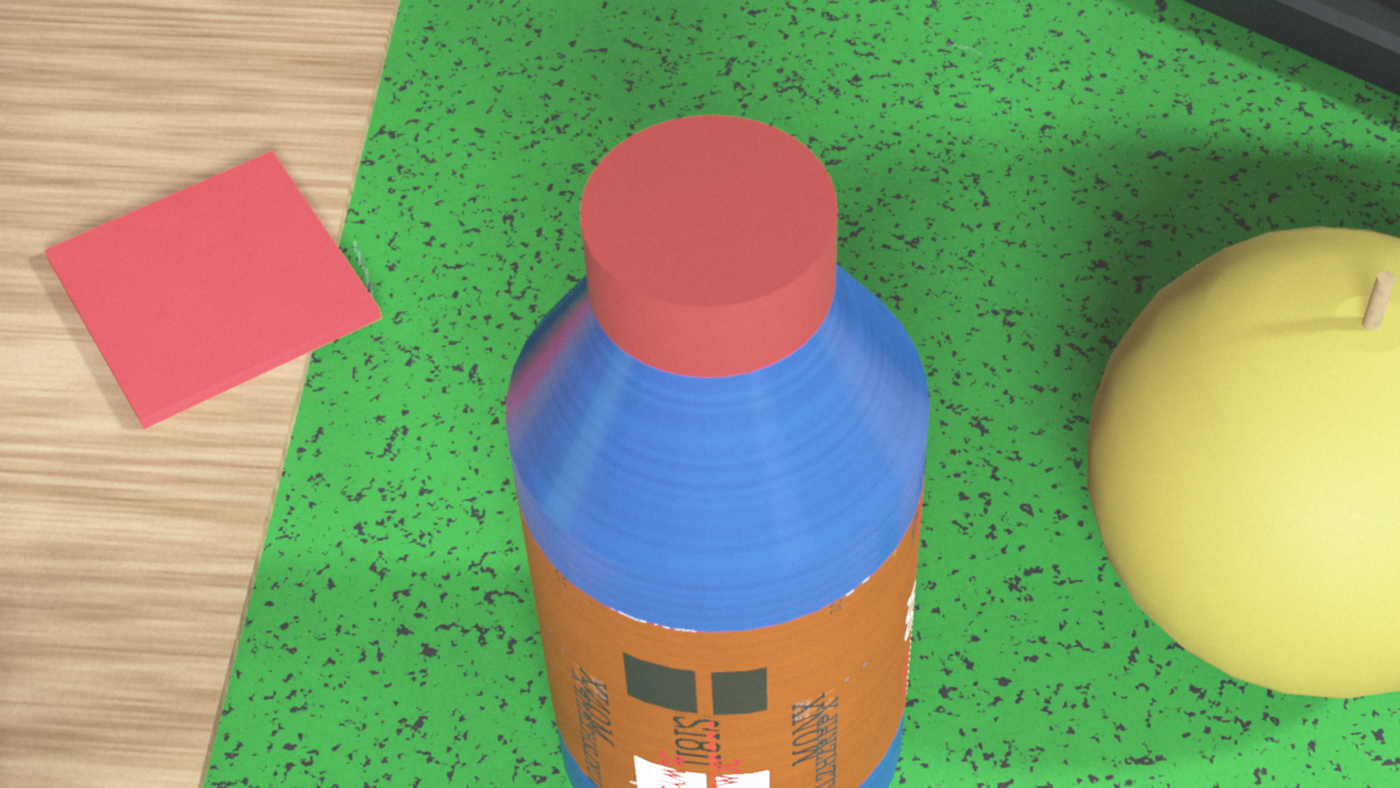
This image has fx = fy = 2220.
A string stretched from the bottle at 720,477 to the tile at 210,288 would measure 0.171 m.
Relative to the camera, the bottle at 720,477 sits at a depth of 0.267 m.
The real-world distance between point 1230,13 and point 1133,176 is approximately 0.047 m.
The actual distance between point 605,47 and point 1235,385 is close to 0.179 m.
The depth at point 611,268 is 0.254 m.
The distance from the camera to the tile at 210,288 comes out to 0.407 m.
The camera is separated from point 1312,382 by 0.312 m.
The distance from the camera to point 1235,385 is 0.316 m.
